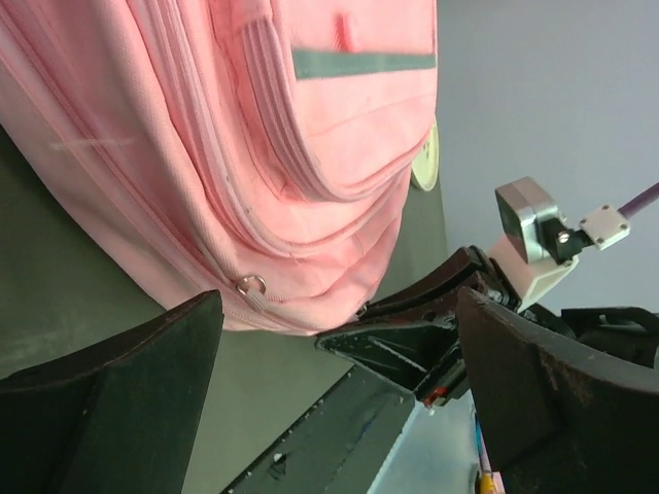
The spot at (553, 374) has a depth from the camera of 8.0 cm.
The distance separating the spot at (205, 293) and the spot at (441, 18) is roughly 82.5 cm.
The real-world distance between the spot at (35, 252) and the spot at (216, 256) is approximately 7.4 cm.
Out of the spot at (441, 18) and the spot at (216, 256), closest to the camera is the spot at (216, 256).
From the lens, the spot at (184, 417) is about 11.3 cm away.
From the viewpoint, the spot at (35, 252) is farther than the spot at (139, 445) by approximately 6.4 cm.
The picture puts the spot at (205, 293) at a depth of 13.6 cm.
